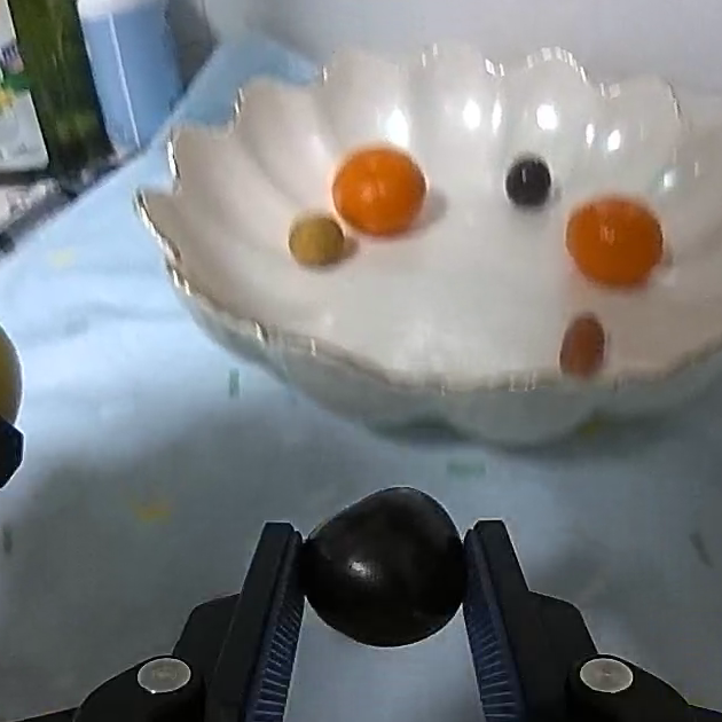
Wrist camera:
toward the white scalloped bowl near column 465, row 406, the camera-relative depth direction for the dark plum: farther
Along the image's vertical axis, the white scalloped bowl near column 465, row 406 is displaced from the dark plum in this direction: up.
